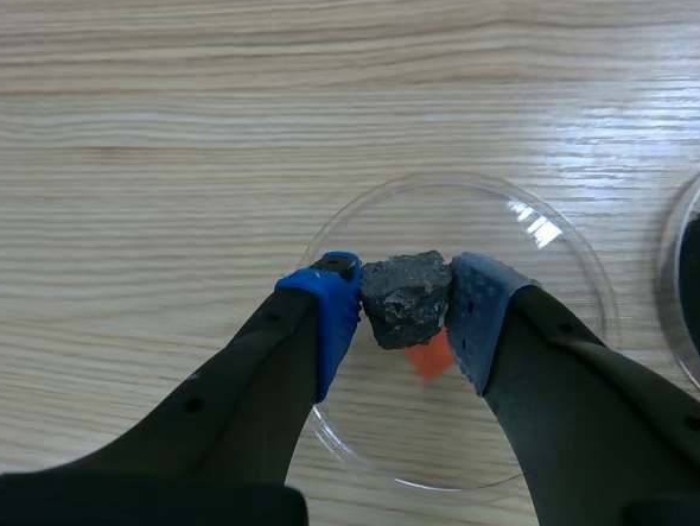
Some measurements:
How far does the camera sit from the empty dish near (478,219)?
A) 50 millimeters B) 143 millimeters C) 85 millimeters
B
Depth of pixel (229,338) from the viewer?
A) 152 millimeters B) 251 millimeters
A
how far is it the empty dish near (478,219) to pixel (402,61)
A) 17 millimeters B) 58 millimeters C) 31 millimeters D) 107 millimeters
B
